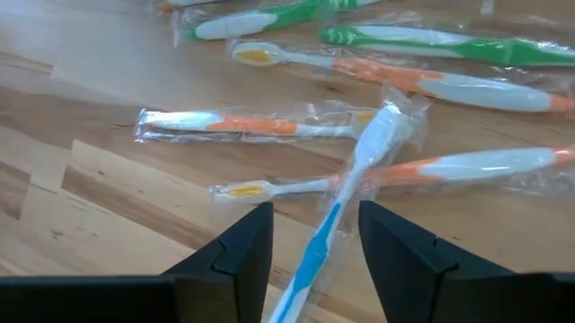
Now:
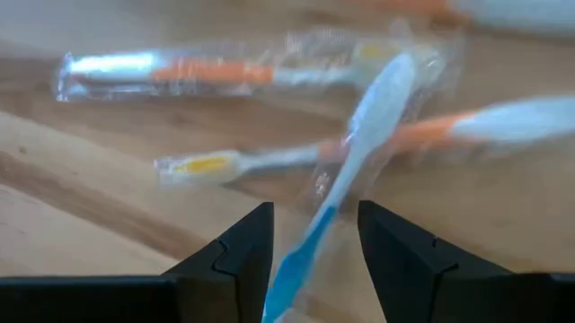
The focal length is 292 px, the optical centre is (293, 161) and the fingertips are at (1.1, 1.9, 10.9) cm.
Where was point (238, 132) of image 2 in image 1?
[269, 168]
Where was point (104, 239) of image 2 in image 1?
[162, 244]
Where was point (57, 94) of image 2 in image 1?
[135, 137]
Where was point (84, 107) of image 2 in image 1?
[154, 145]
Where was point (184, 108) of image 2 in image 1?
[230, 150]
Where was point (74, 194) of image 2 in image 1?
[140, 208]
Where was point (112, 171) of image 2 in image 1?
[174, 193]
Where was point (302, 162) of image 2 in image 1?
[315, 190]
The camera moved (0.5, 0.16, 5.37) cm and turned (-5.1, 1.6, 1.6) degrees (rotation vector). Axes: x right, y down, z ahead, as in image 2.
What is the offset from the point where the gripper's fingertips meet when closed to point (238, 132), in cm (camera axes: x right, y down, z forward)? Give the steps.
Match in image 1: (269, 168)
Lens distortion: small
With the camera's turn undone = (269, 168) rotated by (5.1, -1.6, -1.6) degrees = (261, 143)
Shift in x = 261 - 238 = 23 px
Pixels from centre = 261 - 293 = -32 px
Depth = (focal length · move right - pixels from centre · move ahead) / shift = (292 · 0.5 - (-32) · 5.37) / 23 = (146 - (-171.84)) / 23 = 317.84 / 23 = 13.8 cm
Right of the camera = (x - centre x) · depth / focal length = (238 - 293) · 13.8 / 292 = -2.6 cm
Down from the camera = (y - centre y) · depth / focal length = (132 - 161) · 13.8 / 292 = -1.4 cm
From the fingertips = (right, down, depth) - fingertips = (-2.6, -1.4, 13.8) - (1.1, 1.9, 10.9) = (-3.7, -3.3, 2.9) cm
If I closed now, would that point be between the fingertips? no
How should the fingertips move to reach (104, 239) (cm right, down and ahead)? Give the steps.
Match in image 1: (162, 244)
Lens distortion: small
With the camera's turn undone = (162, 244) rotated by (5.1, -1.6, -1.6) degrees = (157, 221)
Shift in x = 157 - 104 = 53 px
Pixels from centre = 157 - 293 = -136 px
Depth = (focal length · move right - pixels from centre · move ahead) / shift = (292 · 0.5 - (-136) · 5.37) / 53 = (146 - (-730.32)) / 53 = 876.32 / 53 = 16.5 cm
Right of the camera ≈ -10.8 cm
Down from the camera ≈ 4.5 cm
From the fingertips = (right, down, depth) - fingertips = (-10.8, 4.5, 16.5) - (1.1, 1.9, 10.9) = (-11.9, 2.6, 5.6) cm
If I closed now, would that point be between the fingertips? no
